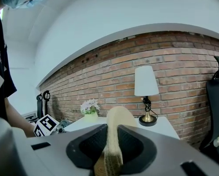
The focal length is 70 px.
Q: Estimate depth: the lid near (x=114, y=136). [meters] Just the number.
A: 0.096
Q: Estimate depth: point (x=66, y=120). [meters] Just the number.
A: 0.880
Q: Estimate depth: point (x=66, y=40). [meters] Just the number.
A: 0.647
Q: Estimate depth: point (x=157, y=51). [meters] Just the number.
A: 0.433
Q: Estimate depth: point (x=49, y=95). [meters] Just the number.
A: 1.065
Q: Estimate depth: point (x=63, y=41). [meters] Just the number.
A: 0.677
